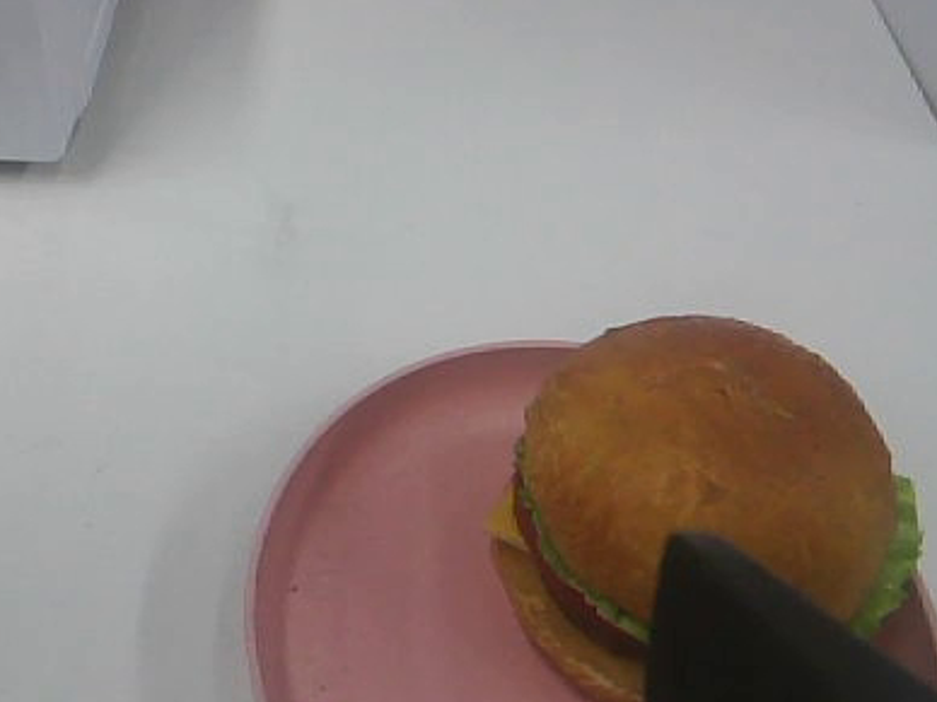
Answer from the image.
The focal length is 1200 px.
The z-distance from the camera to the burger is 308 mm.
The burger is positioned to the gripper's right.
